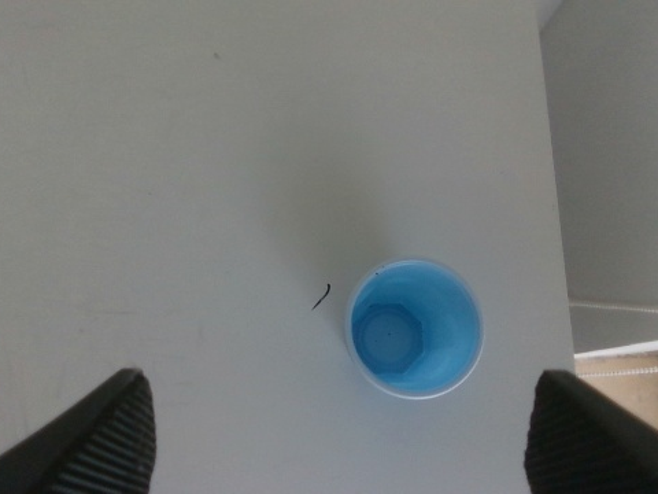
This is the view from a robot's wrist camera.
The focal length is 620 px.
Operator: For this image, determine the depth of the cup @ (413, 330). Report lengths in inches. Just the number.
Robot: 15.2
Operator: From the camera, how far is point (333, 387)? Report lengths in inches. Just the number.
Robot: 14.8
Operator: Need depth of point (257, 74) from the camera. Report lengths in inches. Just the number.
Robot: 16.5
Operator: What is the distance between the camera and point (173, 441)? Report lengths in inches. Just the number.
Robot: 14.1
Operator: Compute the norm of the vector from point (22, 365) to the cup @ (413, 330). Report lengths in inches. Just the number.
Robot: 9.3
Operator: Guess how far point (10, 154) is from the lens. Report lengths in inches. Just the number.
Robot: 15.3
